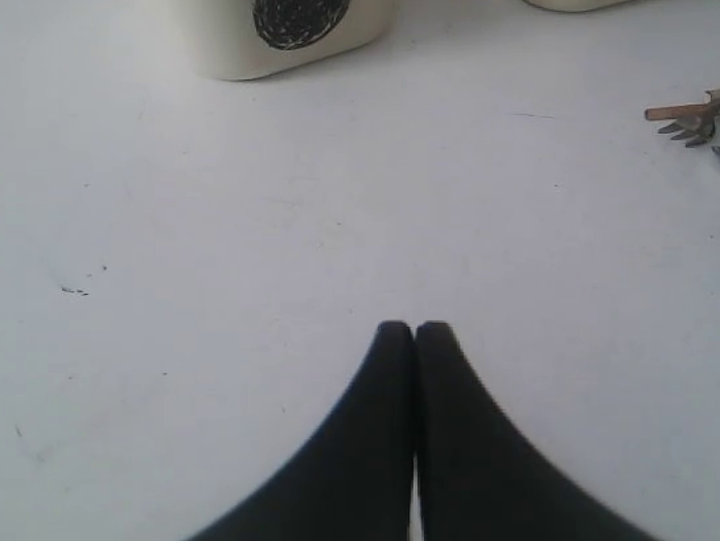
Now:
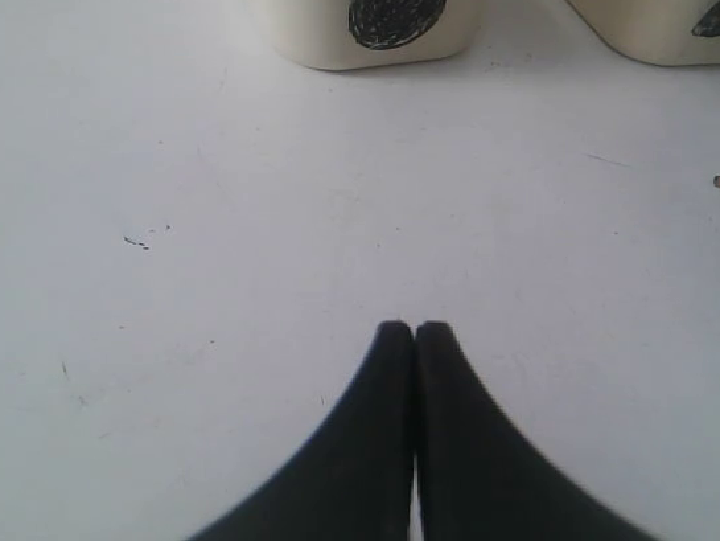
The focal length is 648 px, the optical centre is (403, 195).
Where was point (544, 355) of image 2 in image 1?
[498, 318]
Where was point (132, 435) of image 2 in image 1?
[94, 483]
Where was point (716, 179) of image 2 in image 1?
[647, 112]
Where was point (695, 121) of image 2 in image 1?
[620, 59]
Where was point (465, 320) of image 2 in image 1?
[416, 301]
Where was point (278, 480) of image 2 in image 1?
on the gripper
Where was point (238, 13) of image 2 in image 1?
[150, 39]
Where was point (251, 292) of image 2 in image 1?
[198, 317]
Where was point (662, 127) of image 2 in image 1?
[588, 72]
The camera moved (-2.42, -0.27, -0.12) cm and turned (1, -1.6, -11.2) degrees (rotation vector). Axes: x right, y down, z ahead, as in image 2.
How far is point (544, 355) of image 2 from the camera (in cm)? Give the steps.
Match in image 1: (498, 318)
Lens distortion: small
With the camera's turn undone = (498, 318) rotated by (-1, 1.6, 11.2) degrees = (490, 348)
Disparity in x = 490 - 544 = -54 px
Pixels from centre = 490 - 403 = 87 px
Depth = (focal length * move right - pixels from centre * move ahead) / disparity = (648 * (-2.42) - 87 * (-0.12)) / (-54) = (-1568.16 - (-10.44)) / (-54) = -1557.72 / (-54) = 28.8 cm
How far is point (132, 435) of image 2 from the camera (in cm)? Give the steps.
Match in image 1: (94, 483)
Lens distortion: small
With the camera's turn undone = (94, 483) rotated by (-1, 1.6, 11.2) degrees = (63, 429)
Disparity in x = 63 - 132 = -69 px
Pixels from centre = 63 - 403 = -340 px
Depth = (focal length * move right - pixels from centre * move ahead) / disparity = (648 * (-2.42) - (-340) * (-0.12)) / (-69) = (-1568.16 - 40.8) / (-69) = -1608.96 / (-69) = 23.3 cm
